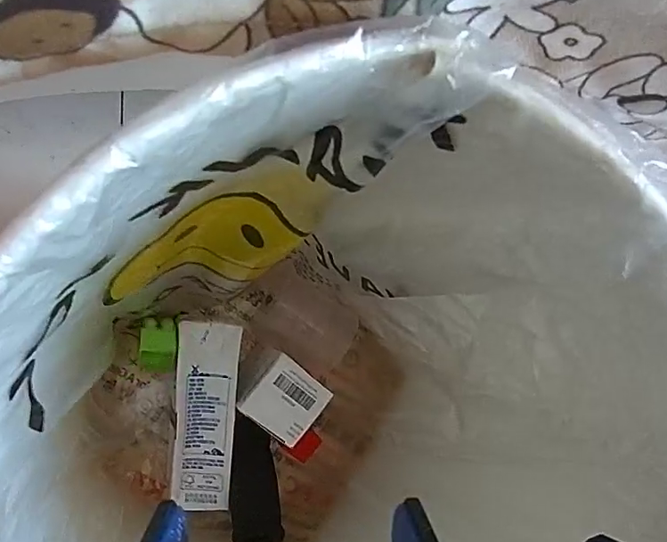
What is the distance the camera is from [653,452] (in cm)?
16.5

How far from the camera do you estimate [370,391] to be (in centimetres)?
34.4

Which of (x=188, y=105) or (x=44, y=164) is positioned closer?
(x=188, y=105)

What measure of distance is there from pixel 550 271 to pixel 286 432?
0.197 meters

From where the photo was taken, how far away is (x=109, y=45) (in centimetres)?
9.1

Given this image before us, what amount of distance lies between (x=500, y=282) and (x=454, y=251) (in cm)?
2.1

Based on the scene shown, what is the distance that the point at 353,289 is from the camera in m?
0.291

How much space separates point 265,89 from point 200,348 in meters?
0.238

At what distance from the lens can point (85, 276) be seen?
0.136 m

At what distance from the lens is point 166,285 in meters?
0.262

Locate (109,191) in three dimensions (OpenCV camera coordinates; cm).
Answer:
(-3.7, -1.4, 8.5)

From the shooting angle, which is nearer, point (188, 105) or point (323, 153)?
point (188, 105)

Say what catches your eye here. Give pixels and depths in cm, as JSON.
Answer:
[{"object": "white tag", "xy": [205, 431], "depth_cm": 30.7}, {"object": "green brick", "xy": [160, 347], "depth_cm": 30.3}]

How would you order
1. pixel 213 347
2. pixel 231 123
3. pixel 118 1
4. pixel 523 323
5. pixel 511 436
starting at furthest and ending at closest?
pixel 213 347
pixel 511 436
pixel 523 323
pixel 231 123
pixel 118 1

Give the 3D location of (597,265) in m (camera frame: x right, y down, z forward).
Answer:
(0.079, -0.005, 0.151)

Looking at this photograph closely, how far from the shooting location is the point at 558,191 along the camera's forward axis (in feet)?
0.437

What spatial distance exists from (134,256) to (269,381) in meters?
0.161

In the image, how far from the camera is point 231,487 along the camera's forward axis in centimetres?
31.0
